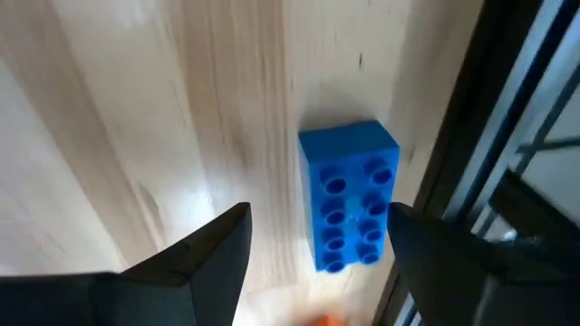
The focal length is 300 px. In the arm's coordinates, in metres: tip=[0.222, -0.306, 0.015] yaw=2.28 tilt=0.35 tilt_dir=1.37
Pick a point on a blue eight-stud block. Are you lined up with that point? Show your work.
Blue eight-stud block: at (349, 194)
Where the gripper would land: (324, 213)
Error right in the picture: about 0.009 m
Error up in the picture: about 0.008 m
Picture right, in the arm's axes = (cos(yaw), sin(yaw)) = (cos(2.28), sin(2.28)) = (-0.651, 0.759)
Picture up, in the arm's axes = (-sin(yaw), cos(yaw)) = (-0.759, -0.651)
Move = error right * picture right + error up * picture up = 0.009 * (-0.651, 0.759) + 0.008 * (-0.759, -0.651) = (-0.012, 0.002) m
Target = tip + move = (0.222, -0.306) + (-0.012, 0.002) = (0.210, -0.304) m
Length of the move = sqrt((-0.012)^2 + 0.002^2) = 0.012 m
Lined up (within 0.02 m)? 0.012 < 0.02, so yes
